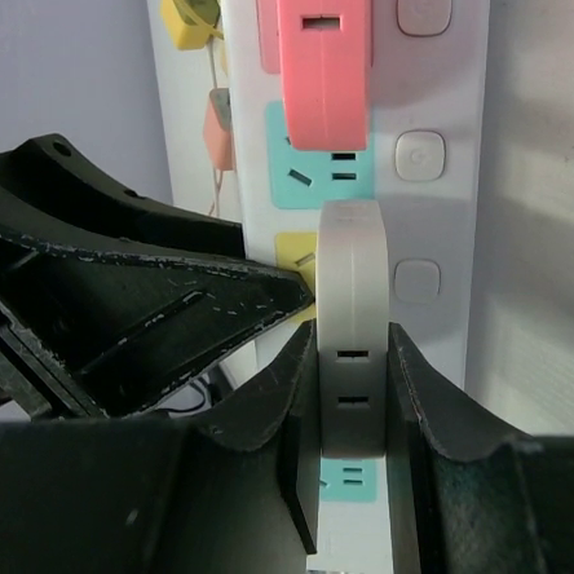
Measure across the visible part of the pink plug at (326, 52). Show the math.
True size ≈ 1.9 cm
Opposite edges: (278, 52), (370, 52)
Apparent size = 370 − 278 = 92 px
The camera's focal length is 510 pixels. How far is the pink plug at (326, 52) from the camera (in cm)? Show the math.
Distance from the camera = focal length × true size ÷ apparent size = 510 × 1.9 ÷ 92 = 10.5 cm
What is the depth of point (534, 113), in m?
0.152
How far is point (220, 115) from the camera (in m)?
0.354
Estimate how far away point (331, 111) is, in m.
0.111
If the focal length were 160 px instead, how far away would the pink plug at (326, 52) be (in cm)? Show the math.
Distance from the camera = focal length × true size ÷ apparent size = 160 × 1.9 ÷ 92 = 3.3 cm
